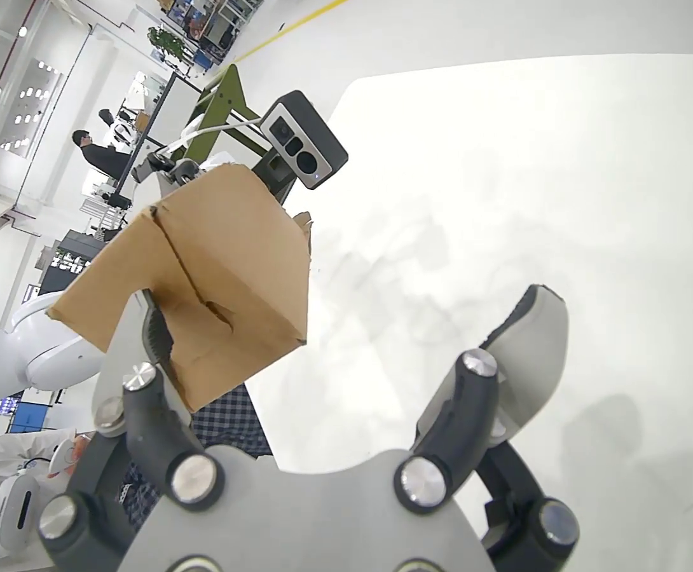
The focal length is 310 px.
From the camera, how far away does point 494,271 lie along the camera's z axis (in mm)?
295

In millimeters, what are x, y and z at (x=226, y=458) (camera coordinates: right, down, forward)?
(-25, 36, 62)

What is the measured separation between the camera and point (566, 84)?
0.956ft

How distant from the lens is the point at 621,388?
21.0 centimetres

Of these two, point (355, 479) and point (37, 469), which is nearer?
point (355, 479)

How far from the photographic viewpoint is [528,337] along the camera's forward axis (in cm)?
8.4

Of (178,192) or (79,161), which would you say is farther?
(79,161)

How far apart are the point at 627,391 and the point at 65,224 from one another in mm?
6583

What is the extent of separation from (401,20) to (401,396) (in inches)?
75.80

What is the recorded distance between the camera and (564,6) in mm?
920

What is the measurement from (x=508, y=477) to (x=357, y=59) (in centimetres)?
206.4

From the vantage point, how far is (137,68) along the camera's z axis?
455.9 centimetres

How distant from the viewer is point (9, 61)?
144.54 inches

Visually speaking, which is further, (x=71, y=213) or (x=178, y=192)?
(x=71, y=213)

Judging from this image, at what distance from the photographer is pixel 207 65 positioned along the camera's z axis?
397.7cm

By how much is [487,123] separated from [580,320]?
240 millimetres

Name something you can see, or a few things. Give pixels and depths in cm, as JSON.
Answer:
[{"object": "carton", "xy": [222, 267], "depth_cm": 11.5}]

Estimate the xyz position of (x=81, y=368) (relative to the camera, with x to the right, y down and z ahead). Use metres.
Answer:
(-0.334, 0.105, 0.350)
